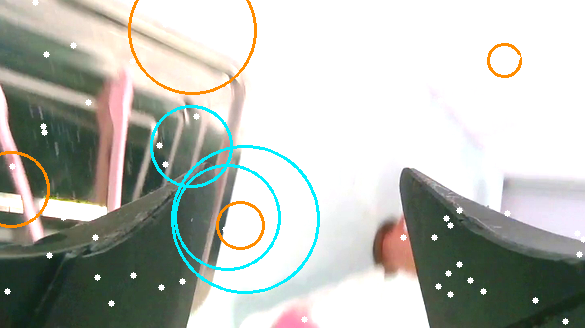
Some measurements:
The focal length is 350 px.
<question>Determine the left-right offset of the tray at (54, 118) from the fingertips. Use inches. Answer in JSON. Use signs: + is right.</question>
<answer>{"right_in": -7.7}</answer>
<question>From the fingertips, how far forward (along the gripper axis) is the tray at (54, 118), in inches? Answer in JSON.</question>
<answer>{"estimate_in": 3.9}</answer>
